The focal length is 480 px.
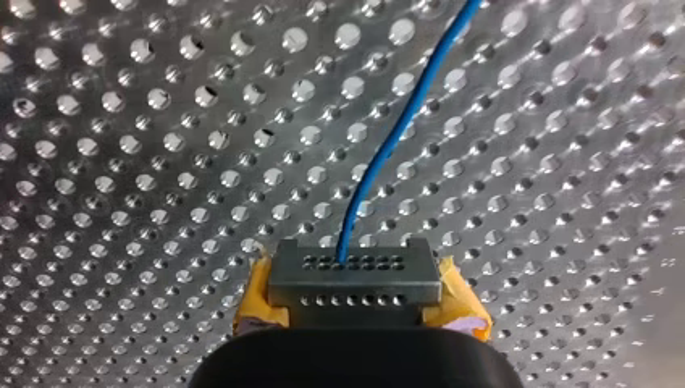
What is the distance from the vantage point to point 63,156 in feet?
0.72

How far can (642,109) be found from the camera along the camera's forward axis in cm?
19.1

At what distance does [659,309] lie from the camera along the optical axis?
9.99 inches

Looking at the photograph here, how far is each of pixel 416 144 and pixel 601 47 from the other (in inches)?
3.00

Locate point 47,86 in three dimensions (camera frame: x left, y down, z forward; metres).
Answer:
(0.122, -0.050, 0.201)

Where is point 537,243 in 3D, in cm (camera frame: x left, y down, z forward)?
(-9.2, 1.7, 23.3)

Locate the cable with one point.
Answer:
(396,138)

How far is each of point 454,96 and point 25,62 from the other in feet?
0.56

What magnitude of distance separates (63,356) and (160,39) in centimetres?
22.8

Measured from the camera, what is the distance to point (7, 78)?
200 millimetres

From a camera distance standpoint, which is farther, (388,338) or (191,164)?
(191,164)

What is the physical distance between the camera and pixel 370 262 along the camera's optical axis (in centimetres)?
12.5

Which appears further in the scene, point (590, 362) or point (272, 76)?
point (590, 362)

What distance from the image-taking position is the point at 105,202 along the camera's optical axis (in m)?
0.23

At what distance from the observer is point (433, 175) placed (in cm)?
21.4

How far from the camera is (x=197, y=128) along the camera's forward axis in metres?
0.21

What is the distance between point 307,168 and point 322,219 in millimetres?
28

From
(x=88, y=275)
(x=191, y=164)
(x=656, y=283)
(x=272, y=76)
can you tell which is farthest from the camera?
(x=88, y=275)
